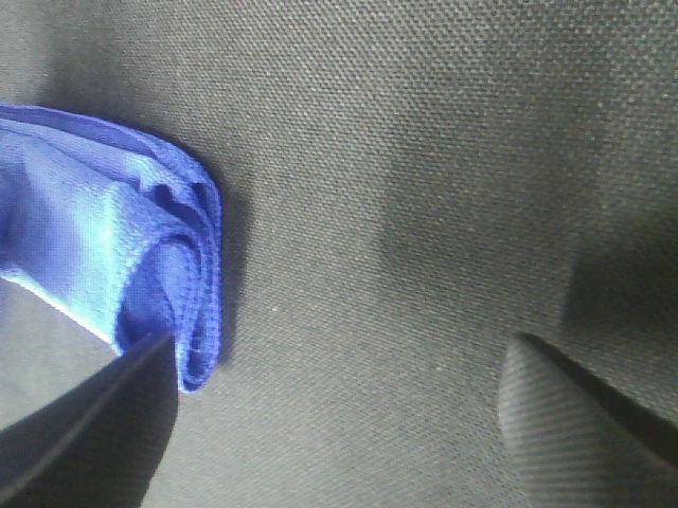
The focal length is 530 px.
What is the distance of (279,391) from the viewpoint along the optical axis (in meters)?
0.193

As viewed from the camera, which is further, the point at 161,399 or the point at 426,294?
the point at 426,294

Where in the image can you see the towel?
[105,243]

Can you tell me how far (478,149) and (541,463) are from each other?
0.072 meters

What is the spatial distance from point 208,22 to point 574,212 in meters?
0.124

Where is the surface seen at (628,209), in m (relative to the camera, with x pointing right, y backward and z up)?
(0.064, -0.119, 0.006)

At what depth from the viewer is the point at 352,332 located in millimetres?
168

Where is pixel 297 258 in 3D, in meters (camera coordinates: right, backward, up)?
(-0.014, -0.173, -0.008)

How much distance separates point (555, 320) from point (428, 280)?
3.4cm

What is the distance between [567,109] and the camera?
12.1 centimetres

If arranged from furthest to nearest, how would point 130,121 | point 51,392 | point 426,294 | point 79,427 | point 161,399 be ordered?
point 51,392 > point 130,121 > point 426,294 > point 161,399 > point 79,427

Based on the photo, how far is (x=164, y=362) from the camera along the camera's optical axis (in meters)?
0.110

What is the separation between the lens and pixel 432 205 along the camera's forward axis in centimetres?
14.3

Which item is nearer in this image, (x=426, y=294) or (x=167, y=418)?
(x=167, y=418)

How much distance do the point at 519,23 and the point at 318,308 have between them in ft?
0.331

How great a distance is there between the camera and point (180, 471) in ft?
0.784

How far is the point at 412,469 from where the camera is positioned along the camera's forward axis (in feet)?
0.553

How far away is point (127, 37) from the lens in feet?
0.623
